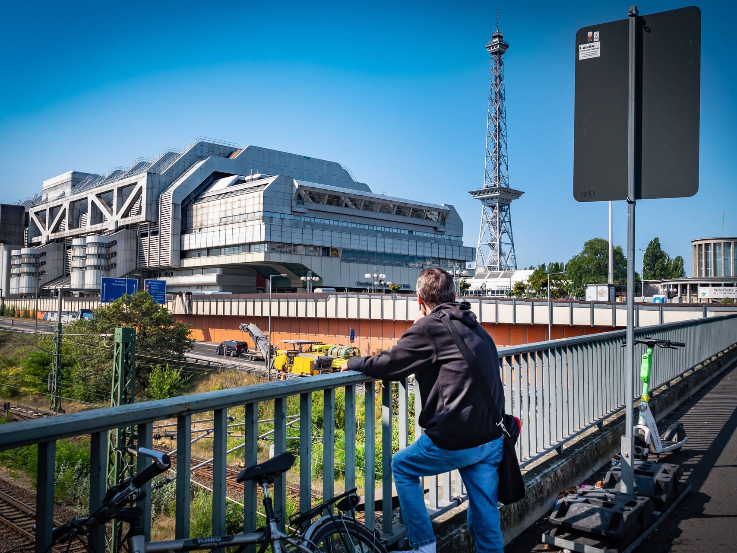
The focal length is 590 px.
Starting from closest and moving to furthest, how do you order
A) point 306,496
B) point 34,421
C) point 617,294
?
point 34,421 → point 306,496 → point 617,294

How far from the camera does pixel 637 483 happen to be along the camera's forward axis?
4.86 metres

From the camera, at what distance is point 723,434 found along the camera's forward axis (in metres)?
7.51

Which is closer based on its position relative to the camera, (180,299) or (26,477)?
(26,477)

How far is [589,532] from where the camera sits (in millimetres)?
4033

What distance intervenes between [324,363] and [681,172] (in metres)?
33.5

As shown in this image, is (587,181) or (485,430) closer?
(485,430)

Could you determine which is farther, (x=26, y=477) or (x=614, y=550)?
(x=26, y=477)

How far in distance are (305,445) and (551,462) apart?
3.11 meters

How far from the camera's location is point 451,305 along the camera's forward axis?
323 cm

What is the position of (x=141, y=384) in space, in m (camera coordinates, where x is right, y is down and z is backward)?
(-16.66, 7.93, -43.43)

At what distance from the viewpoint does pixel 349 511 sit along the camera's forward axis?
3171 mm

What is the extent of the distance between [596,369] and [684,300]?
265 feet

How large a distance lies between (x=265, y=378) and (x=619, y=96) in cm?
3620

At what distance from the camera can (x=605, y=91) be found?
478cm

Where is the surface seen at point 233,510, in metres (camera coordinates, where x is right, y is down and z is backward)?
(-3.63, 6.29, -15.88)

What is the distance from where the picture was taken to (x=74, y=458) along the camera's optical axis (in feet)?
79.4

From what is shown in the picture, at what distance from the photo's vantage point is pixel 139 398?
141 ft

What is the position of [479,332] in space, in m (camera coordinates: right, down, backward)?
(0.60, 0.30, -3.22)

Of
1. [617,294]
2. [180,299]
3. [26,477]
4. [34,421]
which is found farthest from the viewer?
[180,299]

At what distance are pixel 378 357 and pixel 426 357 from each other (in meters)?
0.26

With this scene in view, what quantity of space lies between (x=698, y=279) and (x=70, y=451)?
74291mm

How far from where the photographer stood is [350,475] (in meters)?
3.34
